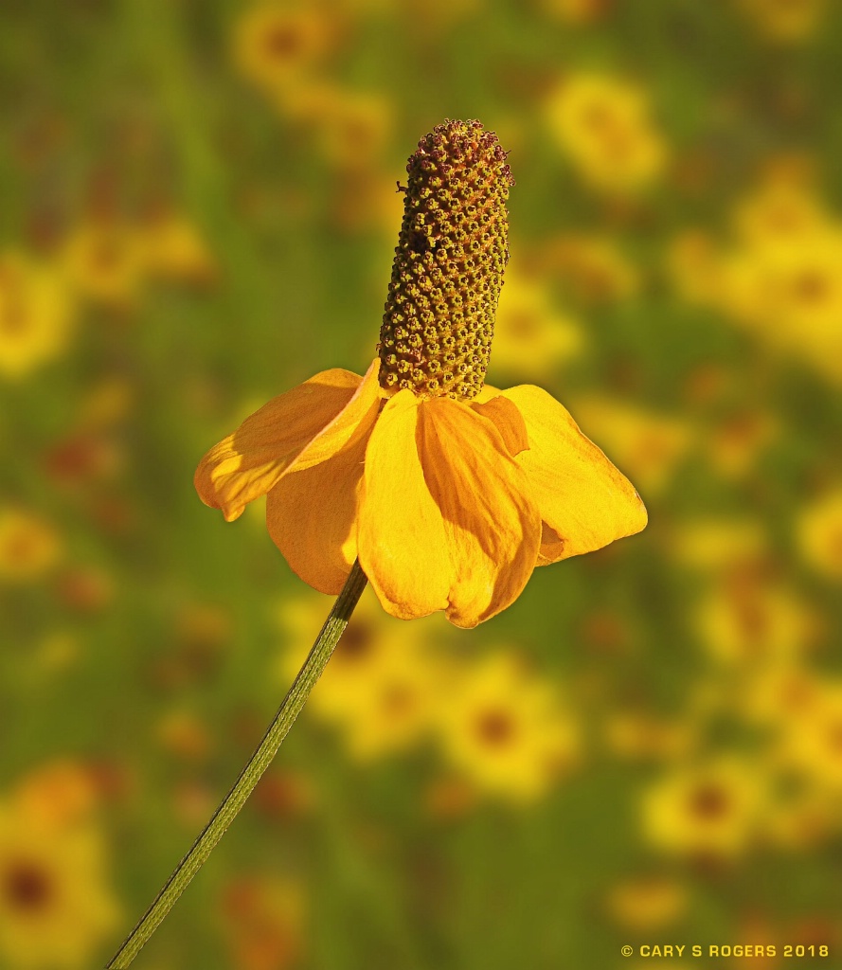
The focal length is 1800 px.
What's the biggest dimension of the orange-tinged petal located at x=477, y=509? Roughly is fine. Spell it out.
two centimetres
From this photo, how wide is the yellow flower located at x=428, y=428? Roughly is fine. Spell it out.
five centimetres
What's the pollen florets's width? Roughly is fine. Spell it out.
one centimetre
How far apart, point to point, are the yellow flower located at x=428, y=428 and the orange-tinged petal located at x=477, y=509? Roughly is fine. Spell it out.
one centimetre
